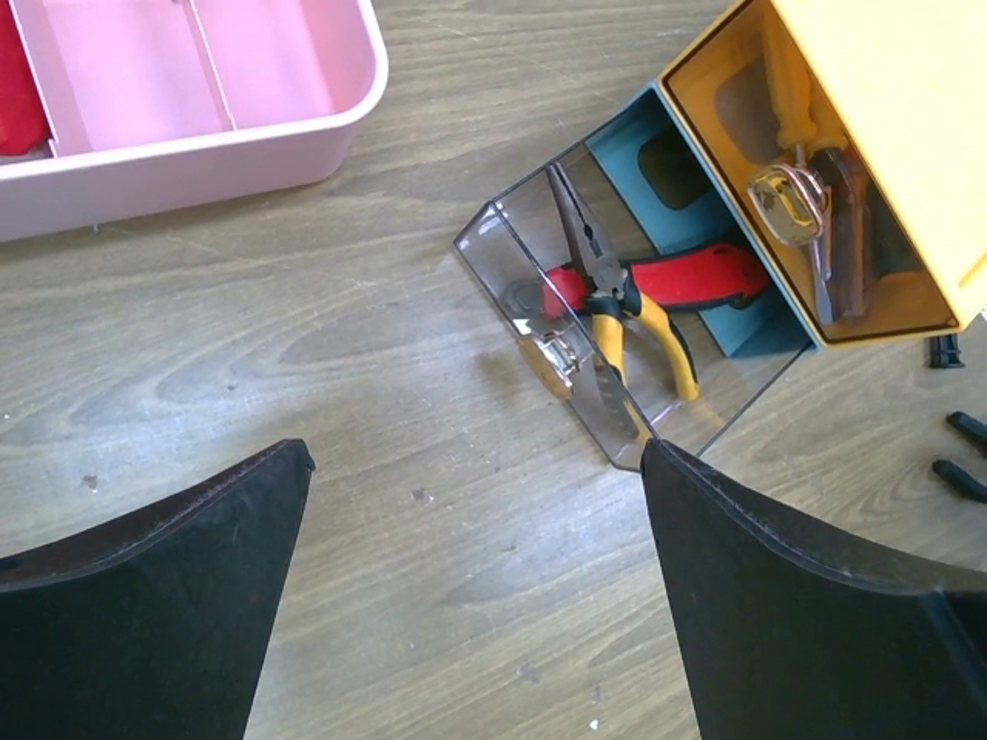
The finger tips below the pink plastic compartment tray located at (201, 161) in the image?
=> Yes.
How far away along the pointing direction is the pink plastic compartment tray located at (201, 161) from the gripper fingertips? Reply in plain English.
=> 0.129 m in the pointing direction.
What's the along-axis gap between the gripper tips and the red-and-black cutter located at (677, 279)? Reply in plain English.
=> Looks like 0.182 m.
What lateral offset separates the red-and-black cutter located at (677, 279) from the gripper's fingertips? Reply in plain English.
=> 0.109 m to the right or so.
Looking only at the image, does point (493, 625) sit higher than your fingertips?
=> No.
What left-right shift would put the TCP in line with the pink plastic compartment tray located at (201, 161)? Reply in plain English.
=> About 0.107 m to the left.
